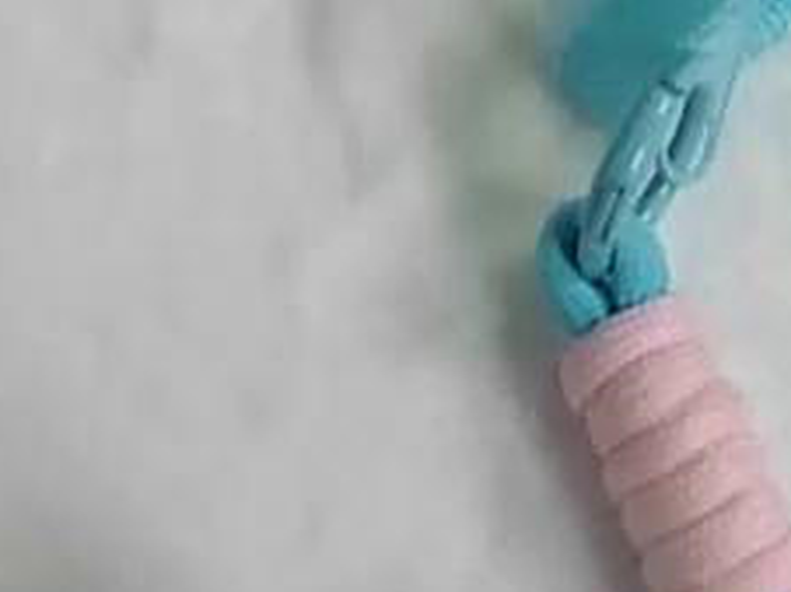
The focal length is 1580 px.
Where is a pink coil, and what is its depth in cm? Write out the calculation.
Pixel: (691, 485)
Edge pixels: (617, 500), (759, 440)
Apparent span = √((759 − 617)² + (500 − 440)²) = 154 px
Actual span ≈ 1.5 cm
Distance = focal length × actual span ÷ apparent span = 1580 × 1.5 ÷ 154 = 15.4 cm
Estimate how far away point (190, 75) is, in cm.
17.0
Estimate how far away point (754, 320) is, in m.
0.171
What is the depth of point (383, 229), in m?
0.169
